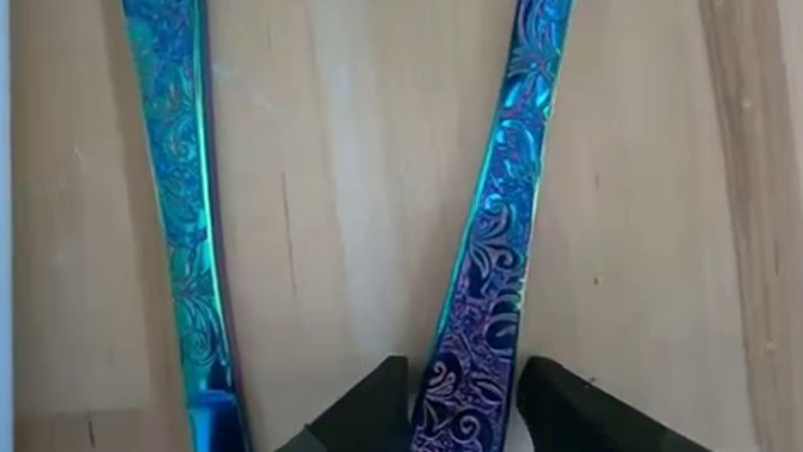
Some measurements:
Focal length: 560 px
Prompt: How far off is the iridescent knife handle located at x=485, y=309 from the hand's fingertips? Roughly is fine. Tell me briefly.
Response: The gap is 2 centimeters.

